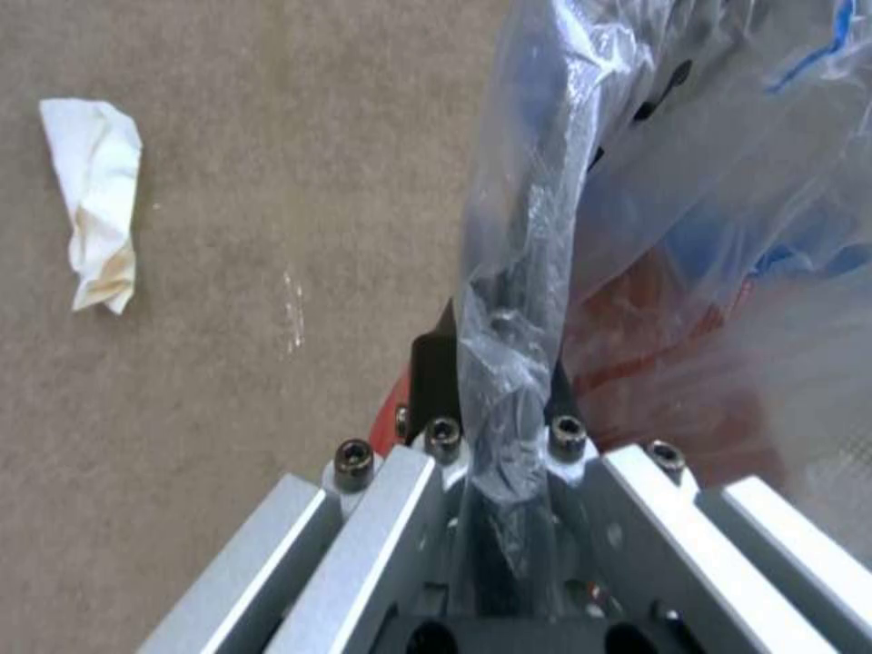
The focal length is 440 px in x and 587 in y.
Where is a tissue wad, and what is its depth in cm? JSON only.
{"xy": [94, 205], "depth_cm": 45.0}
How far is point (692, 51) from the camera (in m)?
0.132
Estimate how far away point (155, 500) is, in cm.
39.2
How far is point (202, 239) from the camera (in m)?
0.507
